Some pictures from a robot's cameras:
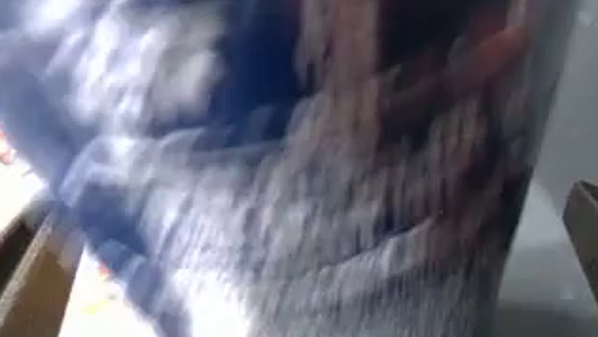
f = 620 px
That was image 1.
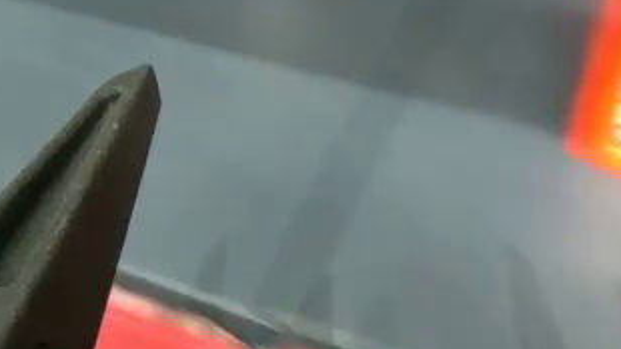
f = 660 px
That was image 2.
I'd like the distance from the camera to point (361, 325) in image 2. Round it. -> Looks like 9 in.
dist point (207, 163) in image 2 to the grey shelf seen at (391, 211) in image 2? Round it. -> My estimate is 3 in.
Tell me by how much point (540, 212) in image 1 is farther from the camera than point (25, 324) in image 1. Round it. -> My estimate is 5 in.
